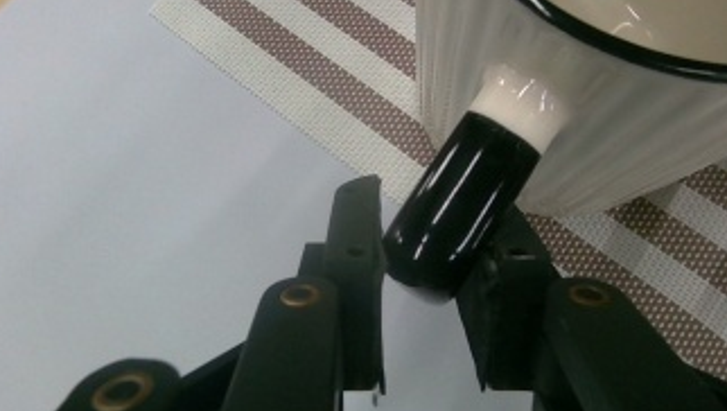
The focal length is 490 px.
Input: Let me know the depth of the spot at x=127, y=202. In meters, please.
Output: 0.164 metres.
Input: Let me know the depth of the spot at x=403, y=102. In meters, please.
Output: 0.164 metres.
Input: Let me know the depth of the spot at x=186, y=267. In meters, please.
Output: 0.157 metres.
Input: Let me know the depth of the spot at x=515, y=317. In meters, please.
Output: 0.076 metres.
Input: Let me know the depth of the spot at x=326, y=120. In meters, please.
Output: 0.164 metres.
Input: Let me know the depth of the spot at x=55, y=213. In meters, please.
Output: 0.165 metres.
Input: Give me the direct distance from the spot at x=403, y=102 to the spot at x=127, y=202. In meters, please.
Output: 0.098 metres.
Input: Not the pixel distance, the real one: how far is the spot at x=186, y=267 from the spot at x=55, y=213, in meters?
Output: 0.051 metres.
